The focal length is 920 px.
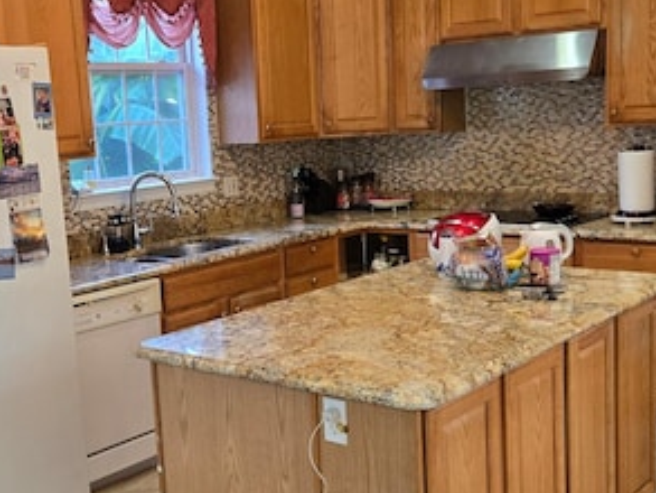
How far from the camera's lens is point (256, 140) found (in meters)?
4.74

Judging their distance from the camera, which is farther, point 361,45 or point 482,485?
point 361,45

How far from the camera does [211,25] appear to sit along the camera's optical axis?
4713 mm

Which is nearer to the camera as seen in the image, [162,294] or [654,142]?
[162,294]

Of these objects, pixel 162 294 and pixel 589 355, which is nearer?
pixel 589 355

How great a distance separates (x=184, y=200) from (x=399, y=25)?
150cm

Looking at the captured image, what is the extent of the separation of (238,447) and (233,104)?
2.78m

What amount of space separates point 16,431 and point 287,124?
239cm

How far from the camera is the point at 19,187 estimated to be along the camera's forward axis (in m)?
2.93

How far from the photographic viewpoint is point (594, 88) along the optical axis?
4673 millimetres

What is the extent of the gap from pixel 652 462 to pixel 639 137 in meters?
1.94

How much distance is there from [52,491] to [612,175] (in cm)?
310

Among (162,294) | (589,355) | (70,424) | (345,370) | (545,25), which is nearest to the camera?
(345,370)

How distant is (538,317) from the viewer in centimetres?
256

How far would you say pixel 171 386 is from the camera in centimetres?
247

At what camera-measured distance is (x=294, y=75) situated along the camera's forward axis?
489 cm

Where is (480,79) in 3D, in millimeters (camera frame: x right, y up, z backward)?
(754, 828, -4595)

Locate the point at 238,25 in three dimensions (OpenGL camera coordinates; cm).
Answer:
(-46, 113, -469)

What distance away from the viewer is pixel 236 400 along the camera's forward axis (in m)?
2.33

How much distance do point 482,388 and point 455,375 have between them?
0.57ft

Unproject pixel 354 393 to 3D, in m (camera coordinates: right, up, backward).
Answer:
(0.06, -0.32, -2.02)

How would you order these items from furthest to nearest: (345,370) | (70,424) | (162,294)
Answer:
(162,294), (70,424), (345,370)

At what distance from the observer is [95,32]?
4174mm
